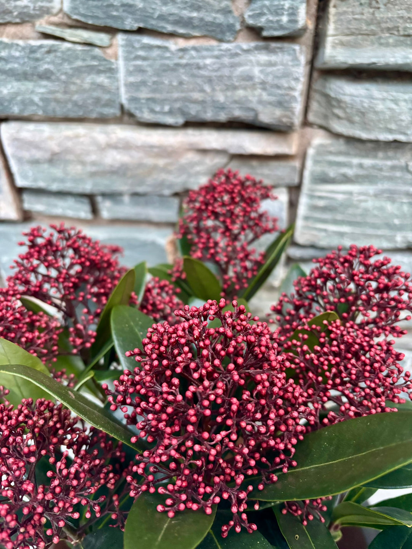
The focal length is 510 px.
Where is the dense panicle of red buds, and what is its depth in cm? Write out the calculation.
Pixel: (210, 410)
Opposite edges: (212, 301), (223, 535)
Apparent span = √((223 - 212)² + (535 - 301)²) = 234 px
Physical span ≈ 10.3 cm
Distance = focal length × physical span / apparent span = 510 × 10.3 / 234 = 22.4 cm
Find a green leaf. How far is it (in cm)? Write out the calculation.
Pixel: (113, 300)
Opposite edges: (92, 354), (132, 269)
Apparent span = √((132 - 92)² + (354 - 269)²) = 94 px
Physical span ≈ 5.6 cm
Distance = focal length × physical span / apparent span = 510 × 5.6 / 94 = 30.4 cm
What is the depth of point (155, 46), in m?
0.352
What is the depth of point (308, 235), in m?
0.425
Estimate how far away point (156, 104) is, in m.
0.376
